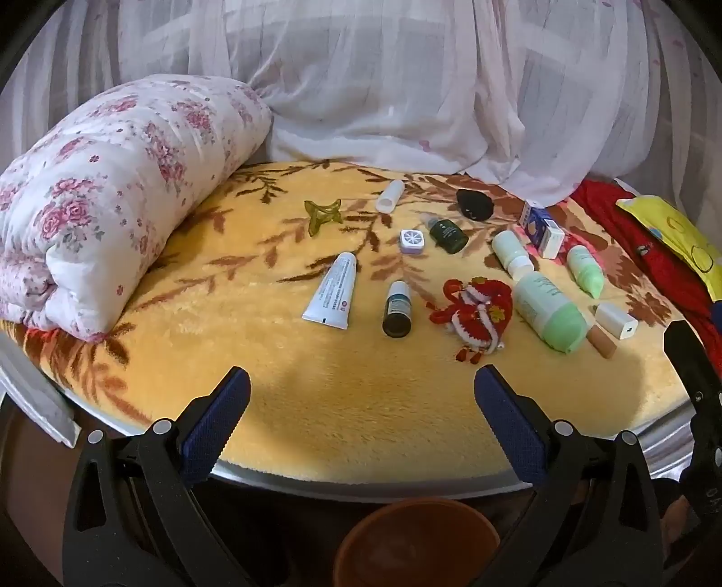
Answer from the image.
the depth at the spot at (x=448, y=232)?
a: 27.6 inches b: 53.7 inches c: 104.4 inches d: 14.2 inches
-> d: 14.2 inches
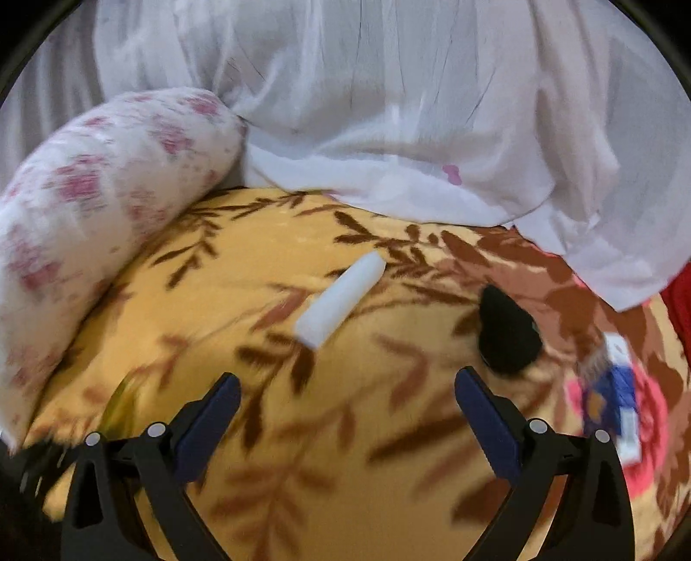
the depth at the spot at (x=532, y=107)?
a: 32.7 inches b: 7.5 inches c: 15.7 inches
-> b: 7.5 inches
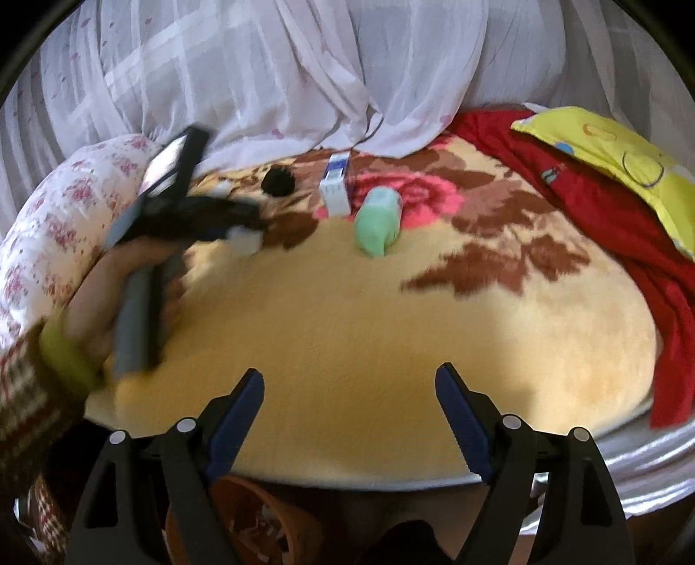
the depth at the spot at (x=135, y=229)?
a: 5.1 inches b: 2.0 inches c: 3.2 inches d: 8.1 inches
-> a: 5.1 inches
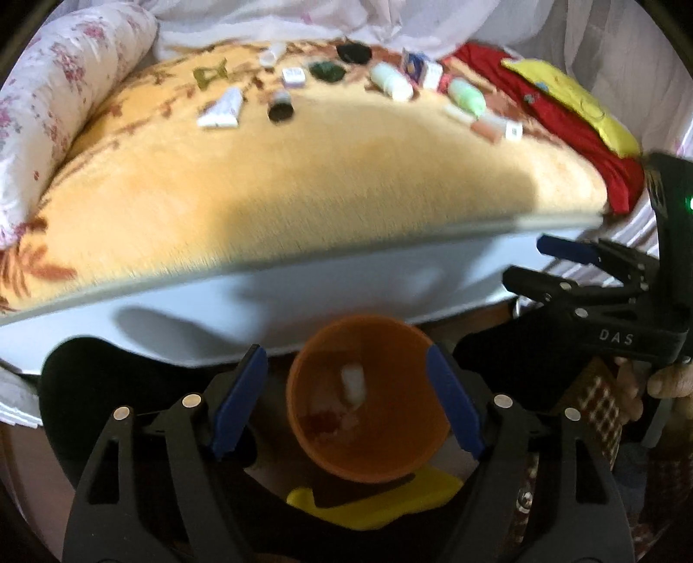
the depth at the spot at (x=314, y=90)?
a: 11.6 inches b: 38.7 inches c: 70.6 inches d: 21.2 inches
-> a: 11.6 inches
